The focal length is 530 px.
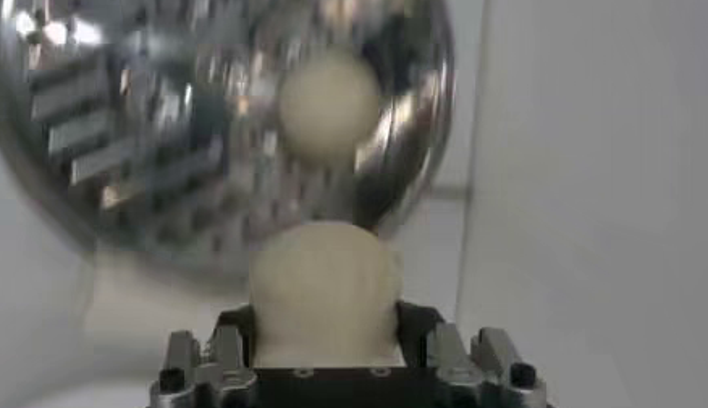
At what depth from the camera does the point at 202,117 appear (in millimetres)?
357

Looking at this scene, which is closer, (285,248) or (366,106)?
(285,248)

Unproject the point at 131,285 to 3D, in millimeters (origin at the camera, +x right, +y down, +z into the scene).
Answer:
(-119, 44, 276)

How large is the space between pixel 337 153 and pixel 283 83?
0.063m

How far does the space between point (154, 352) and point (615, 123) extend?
0.468 metres

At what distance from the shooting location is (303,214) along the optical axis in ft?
1.267

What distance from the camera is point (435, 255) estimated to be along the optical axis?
1.989ft

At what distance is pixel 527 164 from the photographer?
59.4 cm

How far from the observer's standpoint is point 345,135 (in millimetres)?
369

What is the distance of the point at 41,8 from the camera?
312 mm

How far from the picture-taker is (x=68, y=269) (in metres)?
0.432

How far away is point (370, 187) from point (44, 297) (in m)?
0.287

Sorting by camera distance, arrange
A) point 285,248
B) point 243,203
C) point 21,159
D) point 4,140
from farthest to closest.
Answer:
point 243,203
point 21,159
point 4,140
point 285,248

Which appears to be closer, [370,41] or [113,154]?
[113,154]

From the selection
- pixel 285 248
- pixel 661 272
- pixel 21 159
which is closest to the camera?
pixel 285 248

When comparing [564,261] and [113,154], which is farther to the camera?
[564,261]

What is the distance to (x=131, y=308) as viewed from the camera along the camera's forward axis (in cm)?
27.7

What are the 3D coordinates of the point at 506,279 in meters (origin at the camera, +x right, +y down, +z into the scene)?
(0.161, 0.080, 0.584)

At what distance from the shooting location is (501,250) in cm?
60.1

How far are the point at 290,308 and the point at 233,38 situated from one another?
0.237m

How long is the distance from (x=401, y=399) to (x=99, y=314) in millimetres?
191

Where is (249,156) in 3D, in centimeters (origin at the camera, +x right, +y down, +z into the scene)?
(-7.4, -3.4, 37.1)

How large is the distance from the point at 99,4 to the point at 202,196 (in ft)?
0.467
